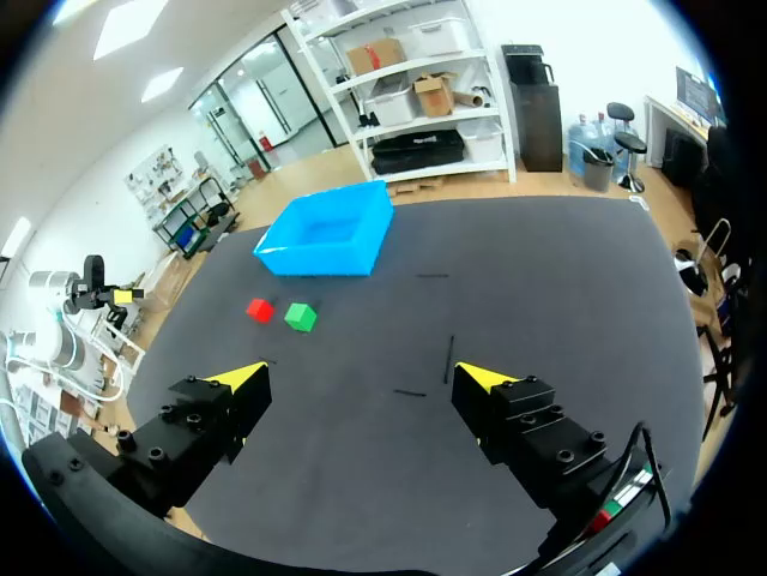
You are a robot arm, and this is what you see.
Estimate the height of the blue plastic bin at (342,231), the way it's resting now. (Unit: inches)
The blue plastic bin at (342,231) rises 2.9 inches from the table.
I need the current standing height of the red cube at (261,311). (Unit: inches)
The red cube at (261,311) rises 1.2 inches from the table.
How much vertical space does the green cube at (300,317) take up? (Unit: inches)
The green cube at (300,317) stands 1.1 inches high.
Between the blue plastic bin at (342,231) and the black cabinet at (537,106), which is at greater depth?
Between the blue plastic bin at (342,231) and the black cabinet at (537,106), the one lying at greater depth is the black cabinet.
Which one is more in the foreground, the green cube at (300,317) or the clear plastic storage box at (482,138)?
Of the green cube at (300,317) and the clear plastic storage box at (482,138), the shallower in depth is the green cube.
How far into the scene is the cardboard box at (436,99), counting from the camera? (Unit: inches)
The depth of the cardboard box at (436,99) is 47.8 inches.
